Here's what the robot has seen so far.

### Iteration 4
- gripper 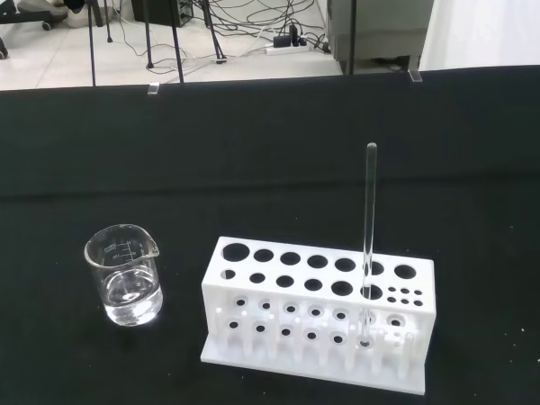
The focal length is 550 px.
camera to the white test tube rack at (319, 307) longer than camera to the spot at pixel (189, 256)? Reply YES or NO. NO
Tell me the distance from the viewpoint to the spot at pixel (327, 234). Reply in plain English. The depth is 722 mm.
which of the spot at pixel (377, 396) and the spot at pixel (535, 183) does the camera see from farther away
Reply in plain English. The spot at pixel (535, 183) is deeper.
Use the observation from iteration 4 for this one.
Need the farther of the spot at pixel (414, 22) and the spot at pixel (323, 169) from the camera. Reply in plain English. The spot at pixel (414, 22) is further away.

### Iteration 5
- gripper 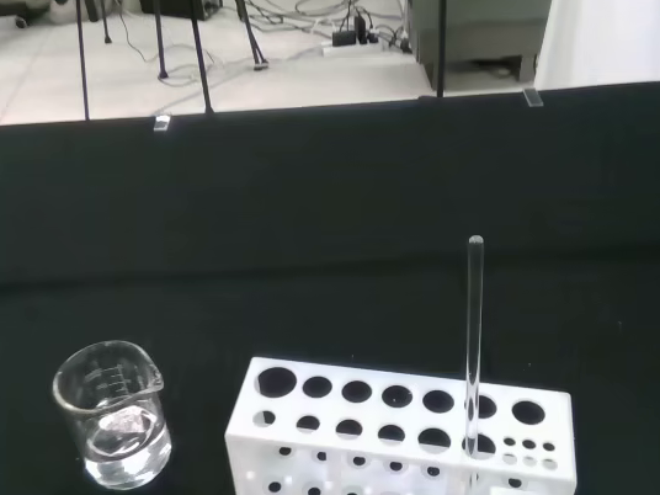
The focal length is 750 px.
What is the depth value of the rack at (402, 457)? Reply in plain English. Around 484 mm.
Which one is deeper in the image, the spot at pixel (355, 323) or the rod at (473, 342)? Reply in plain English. The spot at pixel (355, 323), I'd say.
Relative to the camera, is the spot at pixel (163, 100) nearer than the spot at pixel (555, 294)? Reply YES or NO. NO

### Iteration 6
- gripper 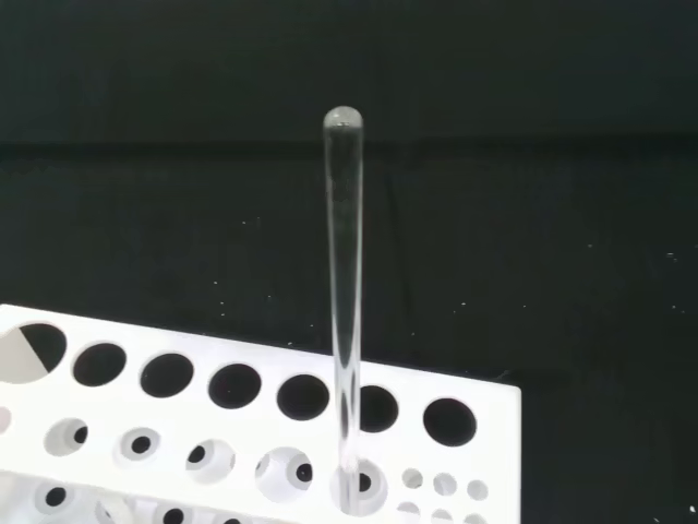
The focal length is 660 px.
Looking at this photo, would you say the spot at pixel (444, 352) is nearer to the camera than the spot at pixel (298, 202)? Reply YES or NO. YES

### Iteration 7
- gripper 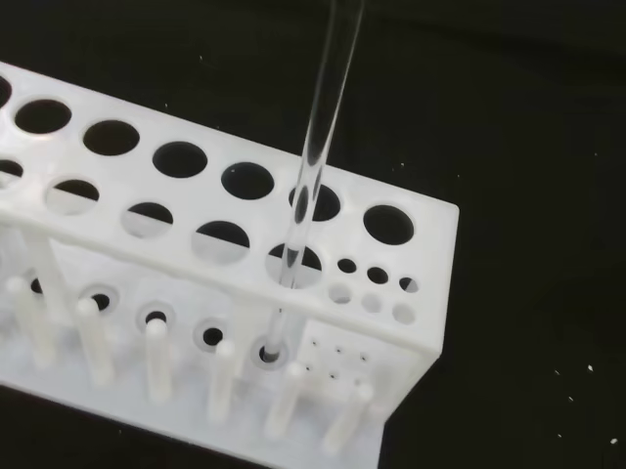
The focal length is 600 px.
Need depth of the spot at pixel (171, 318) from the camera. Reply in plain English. It's about 290 mm away.
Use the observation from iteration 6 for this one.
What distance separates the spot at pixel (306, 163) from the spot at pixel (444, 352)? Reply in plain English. 178 mm
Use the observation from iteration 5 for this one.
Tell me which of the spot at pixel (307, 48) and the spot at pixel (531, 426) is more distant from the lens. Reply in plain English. It would be the spot at pixel (307, 48).
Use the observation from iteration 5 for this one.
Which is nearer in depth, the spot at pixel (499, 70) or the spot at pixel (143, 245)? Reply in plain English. The spot at pixel (143, 245) is closer.
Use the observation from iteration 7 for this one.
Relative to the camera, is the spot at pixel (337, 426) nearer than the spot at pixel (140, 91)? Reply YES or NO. YES
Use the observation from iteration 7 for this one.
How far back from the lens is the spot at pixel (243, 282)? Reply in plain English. Roughly 212 mm.
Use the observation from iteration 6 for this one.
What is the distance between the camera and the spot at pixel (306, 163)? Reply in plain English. I'd estimate 479 mm.
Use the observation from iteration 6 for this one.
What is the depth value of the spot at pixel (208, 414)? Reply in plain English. Roughly 263 mm.
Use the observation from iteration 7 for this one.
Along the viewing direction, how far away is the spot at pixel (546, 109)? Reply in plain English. It's 441 mm away.
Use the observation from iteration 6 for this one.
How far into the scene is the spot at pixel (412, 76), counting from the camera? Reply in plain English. The spot at pixel (412, 76) sits about 549 mm away.
